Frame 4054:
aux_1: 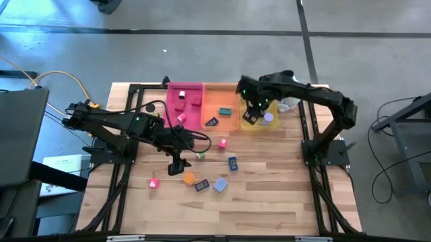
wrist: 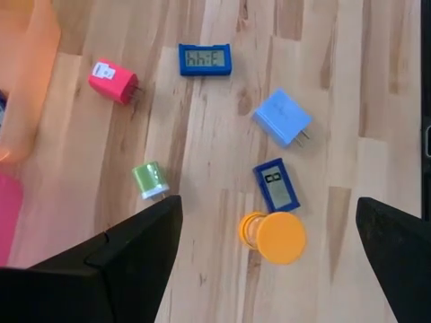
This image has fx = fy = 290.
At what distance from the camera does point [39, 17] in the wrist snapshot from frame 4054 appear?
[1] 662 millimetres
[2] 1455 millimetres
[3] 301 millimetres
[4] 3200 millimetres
[3] 301 millimetres
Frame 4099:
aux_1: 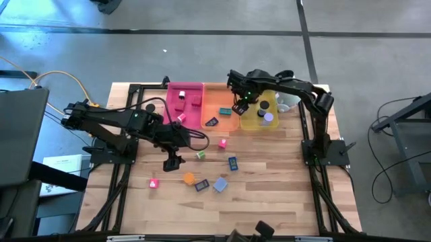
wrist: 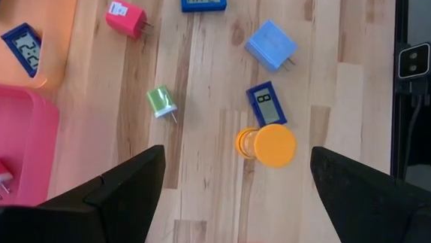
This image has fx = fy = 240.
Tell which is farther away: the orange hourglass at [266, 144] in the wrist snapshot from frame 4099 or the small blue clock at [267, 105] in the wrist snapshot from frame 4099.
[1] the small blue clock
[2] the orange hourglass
[1] the small blue clock
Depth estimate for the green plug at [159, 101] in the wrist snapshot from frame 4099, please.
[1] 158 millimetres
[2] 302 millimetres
[2] 302 millimetres
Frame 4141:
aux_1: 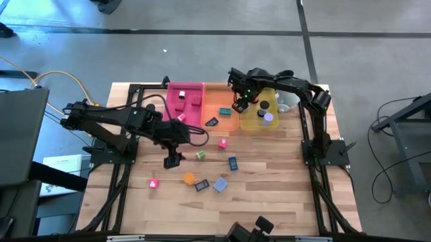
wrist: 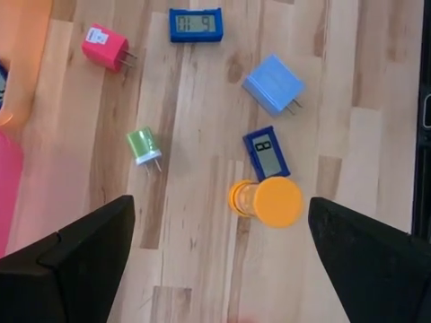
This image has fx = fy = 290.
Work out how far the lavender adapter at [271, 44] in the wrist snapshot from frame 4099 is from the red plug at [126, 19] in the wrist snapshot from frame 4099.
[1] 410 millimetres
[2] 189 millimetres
[2] 189 millimetres
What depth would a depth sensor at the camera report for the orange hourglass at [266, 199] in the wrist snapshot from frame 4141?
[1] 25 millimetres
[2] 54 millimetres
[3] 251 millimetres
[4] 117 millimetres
[3] 251 millimetres
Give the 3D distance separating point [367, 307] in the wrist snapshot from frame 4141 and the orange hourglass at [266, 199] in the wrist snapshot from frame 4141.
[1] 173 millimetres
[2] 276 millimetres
[1] 173 millimetres
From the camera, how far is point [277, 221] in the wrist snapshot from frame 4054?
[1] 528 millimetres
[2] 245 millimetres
[2] 245 millimetres
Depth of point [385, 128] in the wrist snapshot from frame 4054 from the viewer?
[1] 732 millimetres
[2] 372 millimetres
[2] 372 millimetres
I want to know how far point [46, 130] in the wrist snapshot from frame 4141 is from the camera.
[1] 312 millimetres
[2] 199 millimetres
[1] 312 millimetres
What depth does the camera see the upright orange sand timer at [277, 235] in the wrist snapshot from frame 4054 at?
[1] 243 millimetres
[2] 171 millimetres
[1] 243 millimetres
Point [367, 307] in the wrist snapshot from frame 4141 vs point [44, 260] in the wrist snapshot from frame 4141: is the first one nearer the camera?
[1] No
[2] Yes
[1] No
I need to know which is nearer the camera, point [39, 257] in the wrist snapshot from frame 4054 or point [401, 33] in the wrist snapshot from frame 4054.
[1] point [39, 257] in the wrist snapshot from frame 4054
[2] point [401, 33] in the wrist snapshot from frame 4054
[1] point [39, 257] in the wrist snapshot from frame 4054
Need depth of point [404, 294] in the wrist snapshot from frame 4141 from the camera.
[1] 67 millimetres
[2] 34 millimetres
[1] 67 millimetres
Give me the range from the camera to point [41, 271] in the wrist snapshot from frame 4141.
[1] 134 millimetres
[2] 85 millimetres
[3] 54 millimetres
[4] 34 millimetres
[3] 54 millimetres
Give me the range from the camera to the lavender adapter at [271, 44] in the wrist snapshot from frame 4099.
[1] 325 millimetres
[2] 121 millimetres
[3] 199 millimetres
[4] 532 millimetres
[1] 325 millimetres
